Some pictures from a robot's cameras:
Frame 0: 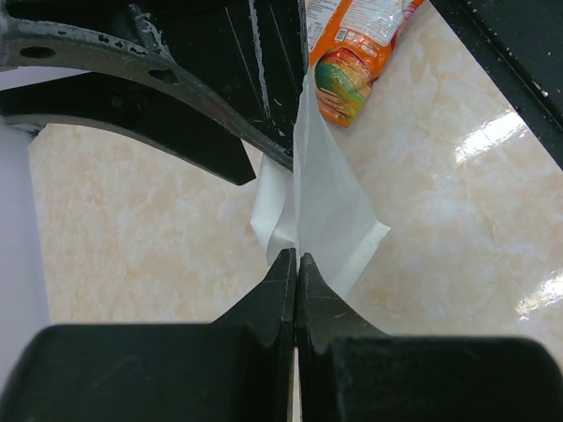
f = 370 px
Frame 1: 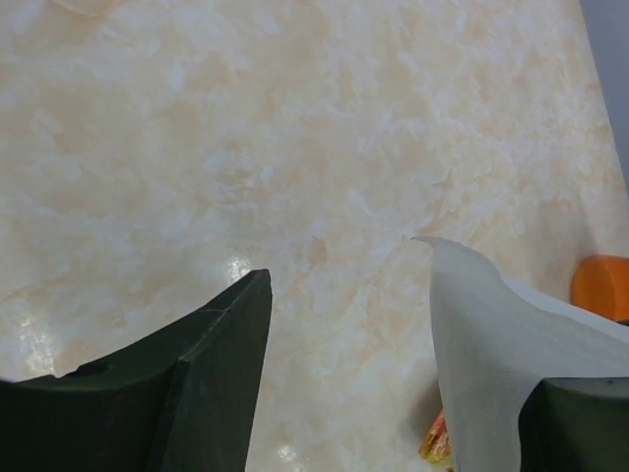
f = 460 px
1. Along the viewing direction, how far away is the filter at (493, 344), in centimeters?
8.6cm
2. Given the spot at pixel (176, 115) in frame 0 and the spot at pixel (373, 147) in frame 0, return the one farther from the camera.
The spot at pixel (373, 147) in frame 0
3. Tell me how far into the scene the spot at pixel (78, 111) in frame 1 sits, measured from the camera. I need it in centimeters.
26.9cm
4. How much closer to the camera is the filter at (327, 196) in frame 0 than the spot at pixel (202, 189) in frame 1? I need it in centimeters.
13.0cm
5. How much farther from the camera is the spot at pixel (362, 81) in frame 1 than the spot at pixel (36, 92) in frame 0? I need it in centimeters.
21.1cm
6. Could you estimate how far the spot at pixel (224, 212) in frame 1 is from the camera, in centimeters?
30.3cm
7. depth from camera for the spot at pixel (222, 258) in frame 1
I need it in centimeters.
29.9cm
